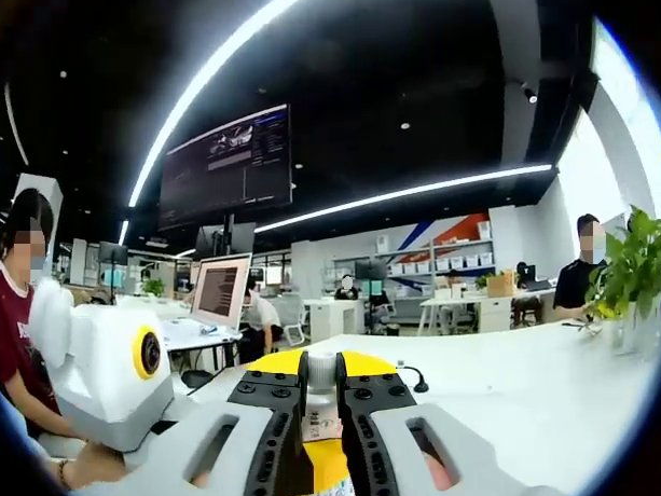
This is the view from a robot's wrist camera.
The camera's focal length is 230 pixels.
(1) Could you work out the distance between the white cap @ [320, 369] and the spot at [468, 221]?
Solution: 17.5 feet
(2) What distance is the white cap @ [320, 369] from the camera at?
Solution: 0.3 feet
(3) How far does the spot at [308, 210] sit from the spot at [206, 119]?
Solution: 9.6 feet
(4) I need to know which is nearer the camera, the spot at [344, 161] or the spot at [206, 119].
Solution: The spot at [206, 119]
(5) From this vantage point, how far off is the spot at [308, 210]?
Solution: 15.5 feet
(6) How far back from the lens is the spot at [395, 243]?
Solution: 17.4 feet
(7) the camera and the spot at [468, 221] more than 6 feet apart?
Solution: Yes
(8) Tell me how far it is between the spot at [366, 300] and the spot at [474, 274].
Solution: 7.8 feet
